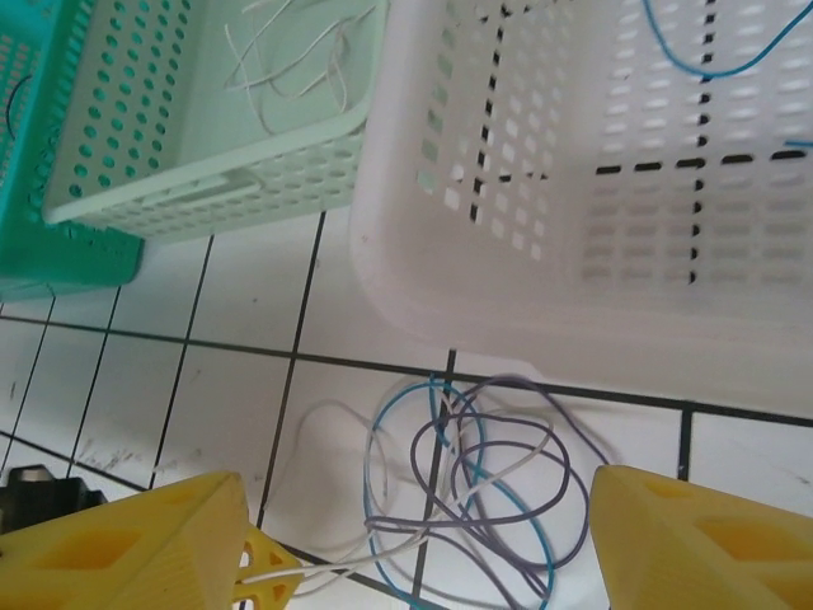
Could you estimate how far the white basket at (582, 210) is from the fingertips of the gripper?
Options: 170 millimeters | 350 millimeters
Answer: 170 millimeters
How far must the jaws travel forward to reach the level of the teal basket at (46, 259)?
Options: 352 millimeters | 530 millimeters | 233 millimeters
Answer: 233 millimeters
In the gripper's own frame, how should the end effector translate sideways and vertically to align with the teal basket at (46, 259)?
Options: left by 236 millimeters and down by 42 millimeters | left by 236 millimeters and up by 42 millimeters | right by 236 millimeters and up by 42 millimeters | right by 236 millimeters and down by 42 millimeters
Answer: left by 236 millimeters and down by 42 millimeters
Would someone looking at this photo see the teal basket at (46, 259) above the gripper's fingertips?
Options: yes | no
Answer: yes
